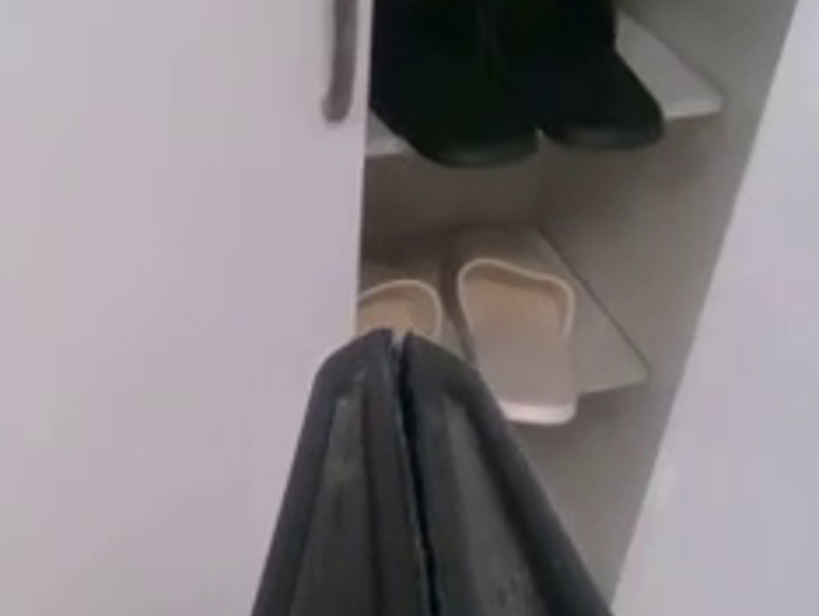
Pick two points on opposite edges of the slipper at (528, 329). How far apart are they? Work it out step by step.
True size ≈ 7.4 cm
Opposite edges: (463, 329), (568, 329)
Apparent size = 568 - 463 = 105 px
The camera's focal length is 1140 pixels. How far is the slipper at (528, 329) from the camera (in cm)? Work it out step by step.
Depth = focal length · true size / apparent size = 1140 · 7.4 / 105 = 80.3 cm
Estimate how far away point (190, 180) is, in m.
0.518
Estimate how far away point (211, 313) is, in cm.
56.9
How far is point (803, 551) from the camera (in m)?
0.742
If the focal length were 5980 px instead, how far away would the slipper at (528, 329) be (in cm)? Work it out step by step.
Depth = focal length · true size / apparent size = 5980 · 7.4 / 105 = 421.4 cm
